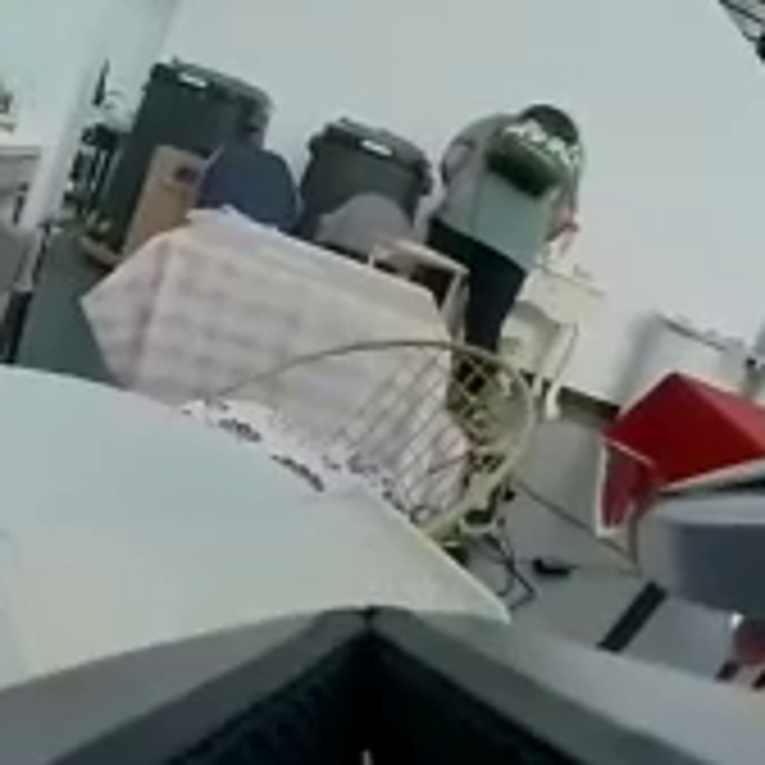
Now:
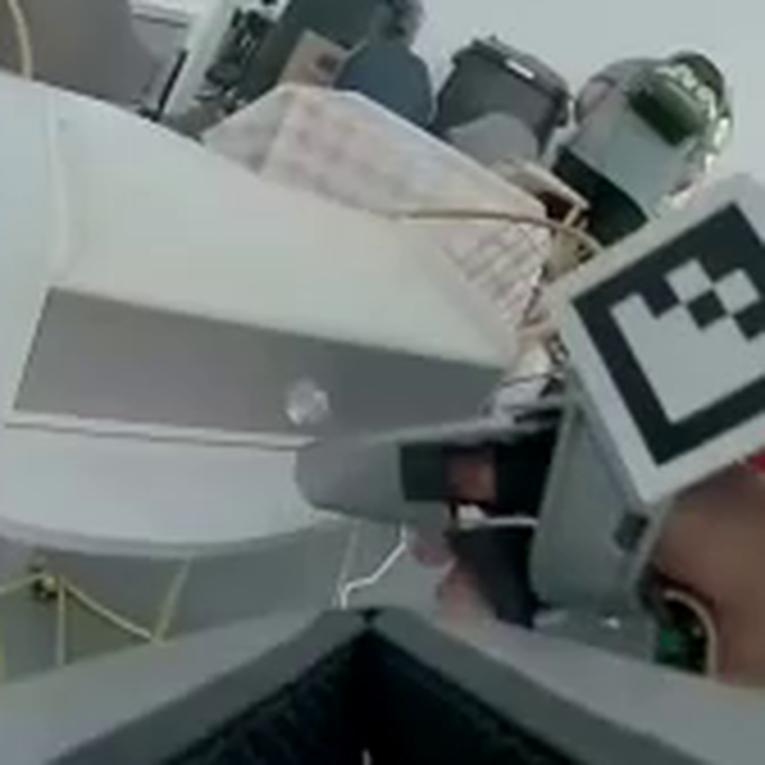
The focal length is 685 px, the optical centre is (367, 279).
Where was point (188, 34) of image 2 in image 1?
[38, 163]
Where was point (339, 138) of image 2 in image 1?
[223, 281]
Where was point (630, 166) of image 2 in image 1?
[499, 224]
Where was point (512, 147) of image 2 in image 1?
[383, 228]
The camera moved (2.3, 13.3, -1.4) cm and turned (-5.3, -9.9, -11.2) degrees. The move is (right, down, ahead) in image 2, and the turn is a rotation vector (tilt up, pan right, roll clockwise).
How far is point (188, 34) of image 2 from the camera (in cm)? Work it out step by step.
In image 1: (38, 163)
Lens distortion: too large to triangulate
Depth by eye: about 303.8 cm
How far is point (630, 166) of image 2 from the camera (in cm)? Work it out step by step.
In image 1: (499, 224)
Lens distortion: too large to triangulate
Depth by eye: about 263.1 cm
